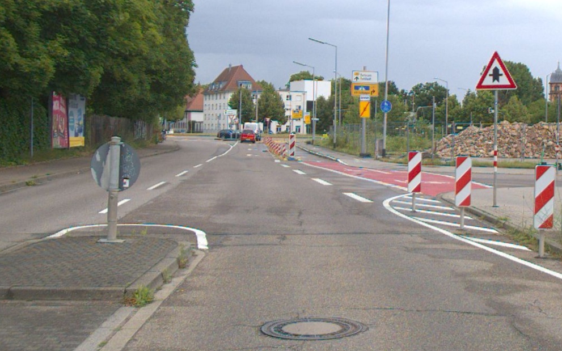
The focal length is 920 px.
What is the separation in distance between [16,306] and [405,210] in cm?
1055

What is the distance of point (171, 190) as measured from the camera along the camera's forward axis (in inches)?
871

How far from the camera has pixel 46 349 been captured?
6.62m

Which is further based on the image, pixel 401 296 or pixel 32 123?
pixel 32 123

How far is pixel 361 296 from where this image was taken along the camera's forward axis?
8.50 meters

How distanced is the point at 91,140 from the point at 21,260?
129 feet

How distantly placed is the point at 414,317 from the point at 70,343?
264 cm

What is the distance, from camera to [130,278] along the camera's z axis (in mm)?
8746

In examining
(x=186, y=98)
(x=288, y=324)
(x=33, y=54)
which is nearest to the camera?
(x=288, y=324)

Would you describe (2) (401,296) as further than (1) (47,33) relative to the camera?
No

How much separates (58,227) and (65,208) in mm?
3543

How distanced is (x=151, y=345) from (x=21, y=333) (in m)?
1.11

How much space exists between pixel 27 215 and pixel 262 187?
27.7ft

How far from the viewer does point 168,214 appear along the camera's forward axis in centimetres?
1644

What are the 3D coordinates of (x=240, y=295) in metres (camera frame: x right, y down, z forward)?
(-0.36, 1.03, 8.43)

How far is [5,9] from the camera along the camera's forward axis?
85.3 feet

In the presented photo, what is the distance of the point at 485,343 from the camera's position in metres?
6.53

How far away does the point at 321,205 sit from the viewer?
736 inches

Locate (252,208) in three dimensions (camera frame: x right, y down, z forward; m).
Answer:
(-0.55, 0.60, 18.04)

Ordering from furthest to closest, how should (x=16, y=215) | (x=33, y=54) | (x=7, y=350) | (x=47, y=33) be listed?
(x=47, y=33) > (x=33, y=54) > (x=16, y=215) > (x=7, y=350)

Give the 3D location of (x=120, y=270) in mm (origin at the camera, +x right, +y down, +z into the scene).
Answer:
(-1560, 883, 9179)

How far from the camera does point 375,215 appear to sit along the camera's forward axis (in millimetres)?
17498

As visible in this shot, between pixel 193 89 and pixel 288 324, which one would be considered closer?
pixel 288 324
